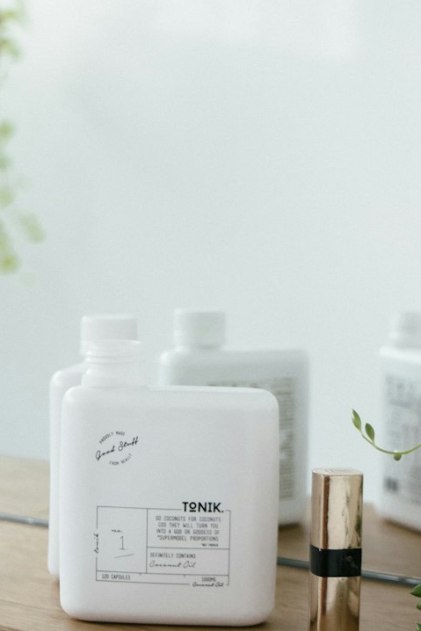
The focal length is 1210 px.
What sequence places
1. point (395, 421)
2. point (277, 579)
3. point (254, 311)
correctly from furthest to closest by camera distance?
point (254, 311), point (395, 421), point (277, 579)

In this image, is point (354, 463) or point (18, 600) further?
point (354, 463)

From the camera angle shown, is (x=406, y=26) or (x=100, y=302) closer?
(x=406, y=26)

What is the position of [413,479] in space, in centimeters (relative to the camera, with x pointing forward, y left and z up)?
(87, -15, -12)

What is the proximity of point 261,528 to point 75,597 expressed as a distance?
0.10 metres

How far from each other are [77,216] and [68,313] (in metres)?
0.13

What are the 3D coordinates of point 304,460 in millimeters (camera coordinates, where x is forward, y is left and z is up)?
(893, -70, -107)

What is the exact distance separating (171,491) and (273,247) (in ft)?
2.43

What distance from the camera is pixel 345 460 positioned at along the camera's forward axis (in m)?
1.10

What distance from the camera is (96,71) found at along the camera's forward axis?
4.99ft

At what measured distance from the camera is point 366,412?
3.55ft

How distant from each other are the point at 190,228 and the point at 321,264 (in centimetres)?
20

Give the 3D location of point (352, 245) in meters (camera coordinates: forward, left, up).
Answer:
(1.25, -0.15, 0.07)

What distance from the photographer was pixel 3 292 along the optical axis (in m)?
1.66

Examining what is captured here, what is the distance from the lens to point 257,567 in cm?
62

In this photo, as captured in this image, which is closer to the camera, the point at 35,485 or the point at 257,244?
the point at 35,485

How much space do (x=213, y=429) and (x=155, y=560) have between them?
0.24 ft

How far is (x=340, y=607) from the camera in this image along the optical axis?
23.7 inches

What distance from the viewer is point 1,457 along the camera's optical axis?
3.76 feet

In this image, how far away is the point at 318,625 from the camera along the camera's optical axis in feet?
1.97

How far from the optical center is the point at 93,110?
1.53 m

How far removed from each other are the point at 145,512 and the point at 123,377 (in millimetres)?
73

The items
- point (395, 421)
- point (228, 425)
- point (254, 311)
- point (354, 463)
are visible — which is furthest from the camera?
point (254, 311)
